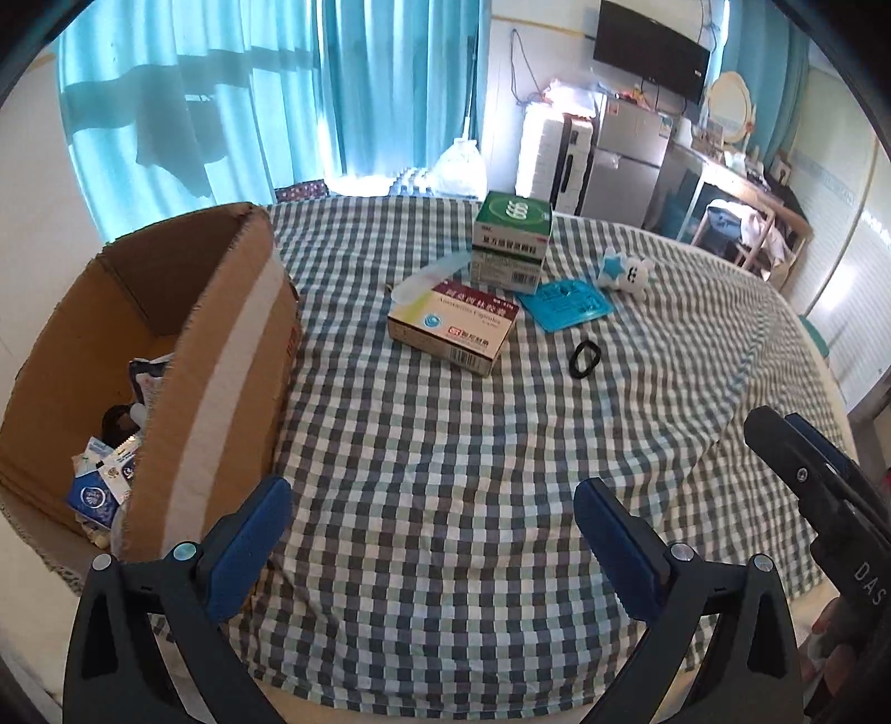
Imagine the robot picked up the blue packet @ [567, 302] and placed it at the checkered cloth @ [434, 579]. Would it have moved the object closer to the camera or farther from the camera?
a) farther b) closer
b
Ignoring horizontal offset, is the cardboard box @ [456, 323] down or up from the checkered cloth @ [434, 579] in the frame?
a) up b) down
a
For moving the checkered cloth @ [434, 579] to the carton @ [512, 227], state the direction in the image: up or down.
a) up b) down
a
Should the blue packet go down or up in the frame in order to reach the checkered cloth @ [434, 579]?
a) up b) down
b
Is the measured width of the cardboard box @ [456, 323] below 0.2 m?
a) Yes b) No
a
